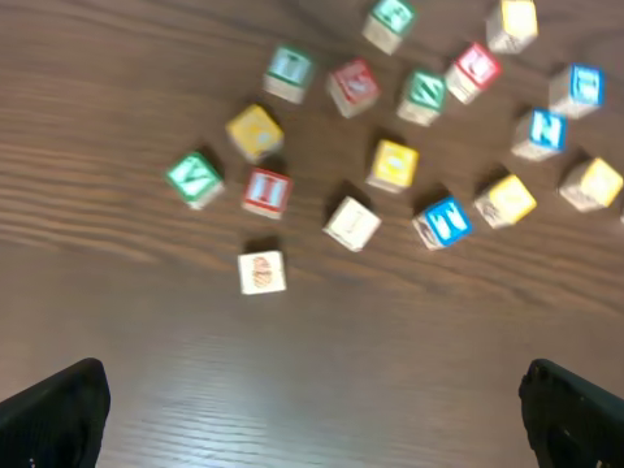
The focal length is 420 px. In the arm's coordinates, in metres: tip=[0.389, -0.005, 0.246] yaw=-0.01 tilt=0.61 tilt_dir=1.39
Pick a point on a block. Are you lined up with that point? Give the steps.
Block: at (352, 225)
Going straight down, the gripper lands at: (272, 321)
Error right in the picture ≈ 0.059 m
Error up in the picture ≈ 0.076 m
Picture right, in the arm's axes = (cos(yaw), sin(yaw)) = (cos(-0.01), sin(-0.01)) = (1.000, -0.010)
Picture up, in the arm's axes = (-sin(yaw), cos(yaw)) = (0.010, 1.000)
Move = error right × picture right + error up × picture up = 0.059 × (1.000, -0.010) + 0.076 × (0.010, 1.000) = (0.060, 0.075) m
Goal = tip + move = (0.389, -0.005) + (0.060, 0.075) = (0.449, 0.070) m
Length of the move = √(0.060² + 0.075²) = 0.096 m
Lined up (within 0.02 m)? 0.096 ≥ 0.02, so no
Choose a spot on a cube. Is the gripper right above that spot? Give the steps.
Cube: at (194, 177)
Going straight down, the gripper lands at: (272, 321)
Error right in the picture ≈ -0.063 m
Error up in the picture ≈ 0.109 m
Picture right, in the arm's axes = (cos(yaw), sin(yaw)) = (cos(-0.01), sin(-0.01)) = (1.000, -0.010)
Picture up, in the arm's axes = (-sin(yaw), cos(yaw)) = (0.010, 1.000)
Move = error right × picture right + error up × picture up = -0.063 × (1.000, -0.010) + 0.109 × (0.010, 1.000) = (-0.062, 0.110) m
Goal = tip + move = (0.389, -0.005) + (-0.062, 0.110) = (0.327, 0.105) m
Length of the move = √((-0.062)² + 0.110²) = 0.126 m
Lined up (within 0.02 m)? 0.126 ≥ 0.02, so no
